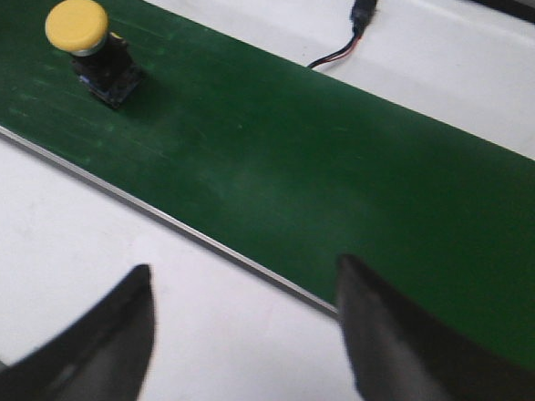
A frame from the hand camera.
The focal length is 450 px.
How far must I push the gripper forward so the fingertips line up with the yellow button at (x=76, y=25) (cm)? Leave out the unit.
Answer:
16.9
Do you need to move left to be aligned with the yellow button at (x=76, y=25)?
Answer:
yes
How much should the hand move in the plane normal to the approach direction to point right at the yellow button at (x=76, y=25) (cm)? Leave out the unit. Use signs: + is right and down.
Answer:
(-9.4, -6.0)
